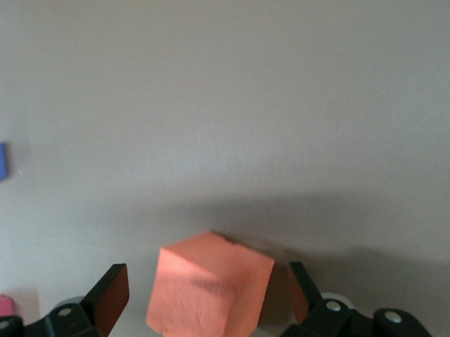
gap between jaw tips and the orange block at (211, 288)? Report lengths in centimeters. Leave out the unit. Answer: 1.2
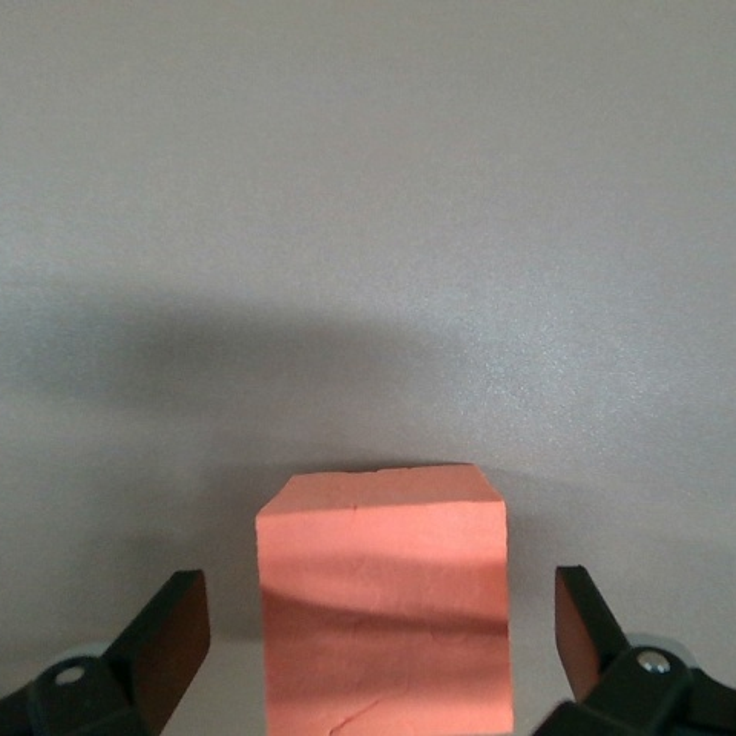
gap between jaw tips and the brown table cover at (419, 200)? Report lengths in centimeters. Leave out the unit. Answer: 12.1
